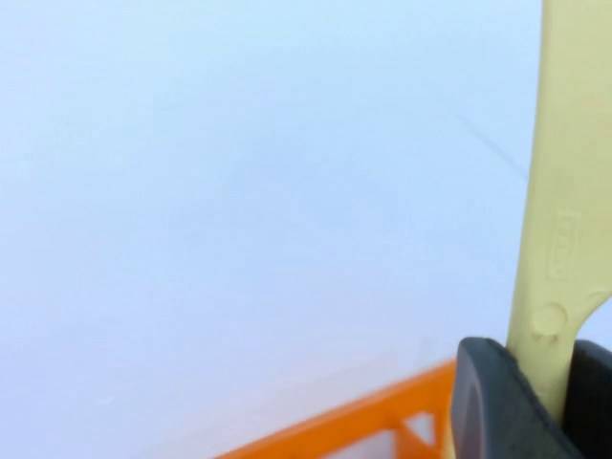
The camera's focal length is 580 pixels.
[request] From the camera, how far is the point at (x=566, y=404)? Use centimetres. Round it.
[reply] 11 cm
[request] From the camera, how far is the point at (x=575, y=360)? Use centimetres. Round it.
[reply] 10 cm
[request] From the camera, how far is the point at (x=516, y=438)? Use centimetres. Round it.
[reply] 8 cm
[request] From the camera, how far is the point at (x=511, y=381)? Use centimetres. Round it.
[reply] 9 cm
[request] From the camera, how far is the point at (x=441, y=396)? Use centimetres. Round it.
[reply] 37 cm
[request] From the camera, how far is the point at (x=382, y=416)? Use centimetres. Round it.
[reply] 36 cm
